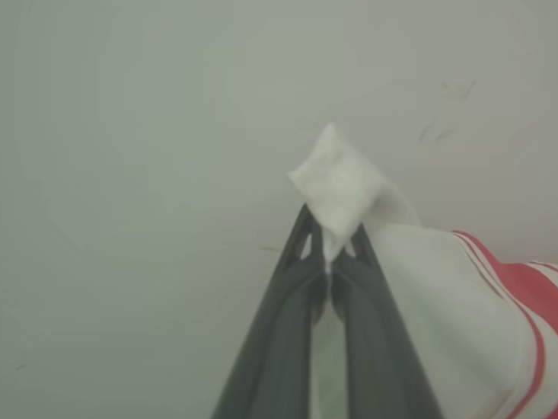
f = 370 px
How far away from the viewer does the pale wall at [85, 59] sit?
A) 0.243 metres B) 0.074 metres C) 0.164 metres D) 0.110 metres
A) 0.243 metres

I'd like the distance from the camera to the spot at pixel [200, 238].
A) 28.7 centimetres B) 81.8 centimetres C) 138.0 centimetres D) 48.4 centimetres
A) 28.7 centimetres

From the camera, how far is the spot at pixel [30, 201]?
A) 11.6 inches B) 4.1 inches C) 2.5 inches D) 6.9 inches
A) 11.6 inches

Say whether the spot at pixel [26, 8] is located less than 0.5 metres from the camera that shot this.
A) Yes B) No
A) Yes

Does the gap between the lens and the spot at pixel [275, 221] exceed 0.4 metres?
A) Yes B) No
B) No

